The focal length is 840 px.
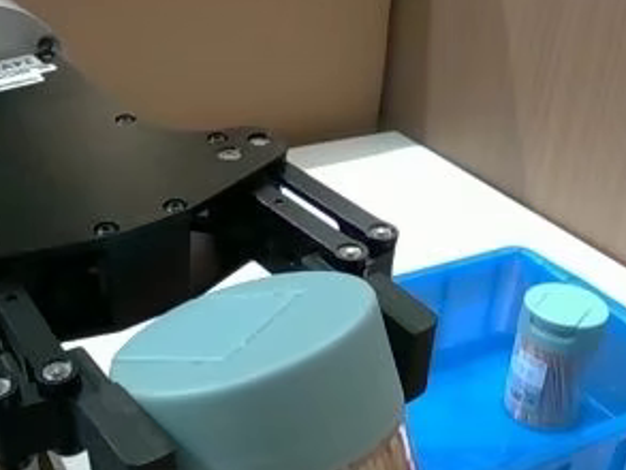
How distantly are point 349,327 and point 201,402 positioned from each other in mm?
26

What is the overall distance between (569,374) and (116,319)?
38.9cm

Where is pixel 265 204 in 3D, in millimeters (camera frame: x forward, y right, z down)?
(184, -10, -7)

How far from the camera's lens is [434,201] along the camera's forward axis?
0.811 m

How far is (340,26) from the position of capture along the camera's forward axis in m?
0.889

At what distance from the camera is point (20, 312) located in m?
0.149

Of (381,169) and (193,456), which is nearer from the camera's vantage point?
(193,456)

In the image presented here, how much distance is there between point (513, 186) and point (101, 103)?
662mm

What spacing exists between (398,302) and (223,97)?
0.720 meters

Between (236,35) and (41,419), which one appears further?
(236,35)

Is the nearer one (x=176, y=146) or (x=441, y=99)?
(x=176, y=146)

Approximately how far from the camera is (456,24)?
84.5 cm

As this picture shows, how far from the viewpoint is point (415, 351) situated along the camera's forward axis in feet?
0.501

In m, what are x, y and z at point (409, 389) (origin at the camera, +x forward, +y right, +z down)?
(0.158, 0.018, 0.029)

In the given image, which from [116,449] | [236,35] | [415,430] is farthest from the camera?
[236,35]

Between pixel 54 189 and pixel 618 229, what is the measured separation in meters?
0.634

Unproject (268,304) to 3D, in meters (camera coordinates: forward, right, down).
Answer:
(0.157, -0.009, 0.013)

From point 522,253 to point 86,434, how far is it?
48.5cm

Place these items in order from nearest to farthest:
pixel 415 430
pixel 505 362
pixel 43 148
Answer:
pixel 43 148 < pixel 415 430 < pixel 505 362

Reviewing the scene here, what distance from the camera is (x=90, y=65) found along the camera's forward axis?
2.524 ft

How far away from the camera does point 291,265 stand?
18.4 cm

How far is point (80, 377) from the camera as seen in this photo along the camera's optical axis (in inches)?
5.42

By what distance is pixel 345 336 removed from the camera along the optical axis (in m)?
0.133
